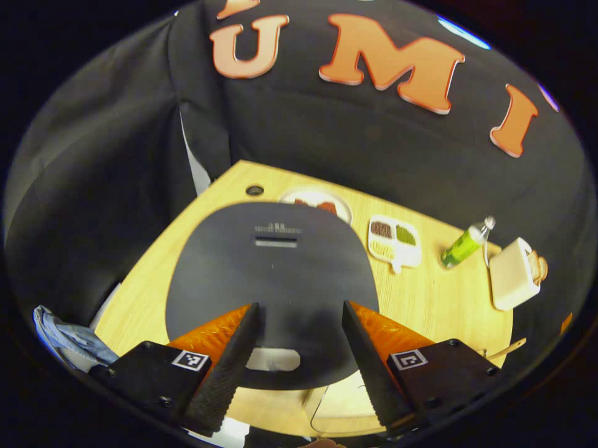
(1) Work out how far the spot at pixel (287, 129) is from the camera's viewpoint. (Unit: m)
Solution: ~0.593 m
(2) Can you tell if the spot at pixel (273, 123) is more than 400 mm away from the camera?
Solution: Yes
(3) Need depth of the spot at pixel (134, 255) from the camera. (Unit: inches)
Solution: ~28.9 in
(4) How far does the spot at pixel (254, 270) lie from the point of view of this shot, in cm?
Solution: ~18.7 cm
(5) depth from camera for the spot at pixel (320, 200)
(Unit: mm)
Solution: ~574 mm
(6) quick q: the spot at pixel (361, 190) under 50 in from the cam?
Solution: Yes
